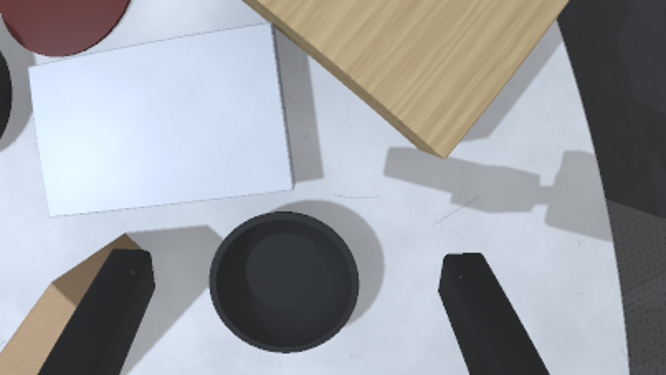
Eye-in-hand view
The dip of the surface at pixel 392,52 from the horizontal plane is 0 degrees.
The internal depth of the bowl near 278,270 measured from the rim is 0.025 m.
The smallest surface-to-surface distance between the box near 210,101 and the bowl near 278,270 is 0.011 m.
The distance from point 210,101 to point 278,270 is 0.107 m.
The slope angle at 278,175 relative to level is 0 degrees.
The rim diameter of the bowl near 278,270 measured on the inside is 0.075 m.
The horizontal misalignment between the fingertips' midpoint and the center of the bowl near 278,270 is 0.050 m.
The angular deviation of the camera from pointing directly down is 9 degrees.
